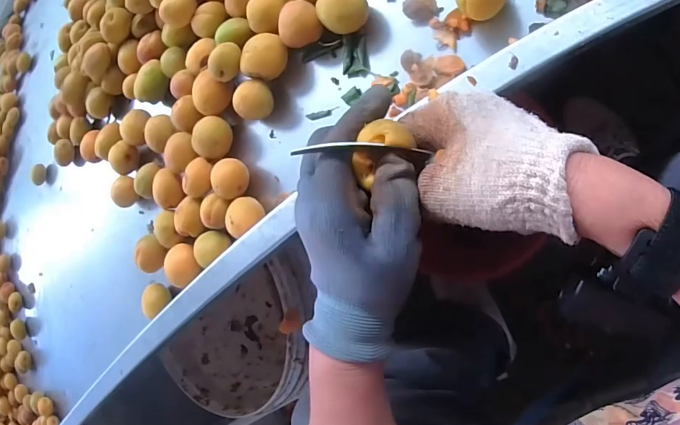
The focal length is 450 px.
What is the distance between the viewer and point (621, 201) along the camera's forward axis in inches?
6.97

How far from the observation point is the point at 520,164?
0.642ft

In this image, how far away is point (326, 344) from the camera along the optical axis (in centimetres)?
26.2

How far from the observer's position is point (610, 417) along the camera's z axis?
21.7 centimetres

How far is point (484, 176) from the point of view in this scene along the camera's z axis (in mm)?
204

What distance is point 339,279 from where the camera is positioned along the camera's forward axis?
243 mm

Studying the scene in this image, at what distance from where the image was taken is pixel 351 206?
238 mm

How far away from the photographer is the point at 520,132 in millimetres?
206

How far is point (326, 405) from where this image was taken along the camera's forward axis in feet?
0.875
